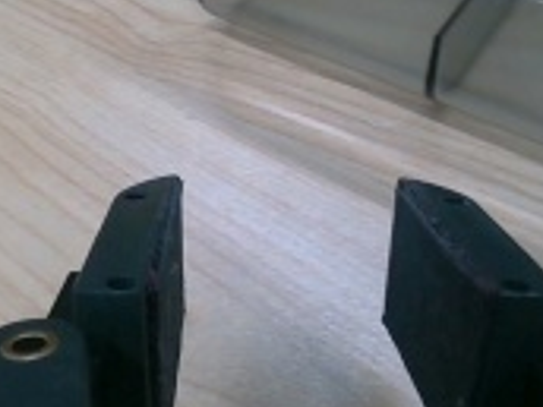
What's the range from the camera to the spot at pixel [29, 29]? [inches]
~7.2in
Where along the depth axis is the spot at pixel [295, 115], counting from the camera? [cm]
~15.8cm
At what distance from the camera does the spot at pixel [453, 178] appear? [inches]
~5.7in
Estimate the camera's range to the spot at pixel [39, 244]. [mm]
~141mm
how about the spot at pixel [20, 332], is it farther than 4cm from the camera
yep
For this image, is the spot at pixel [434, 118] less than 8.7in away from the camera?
yep
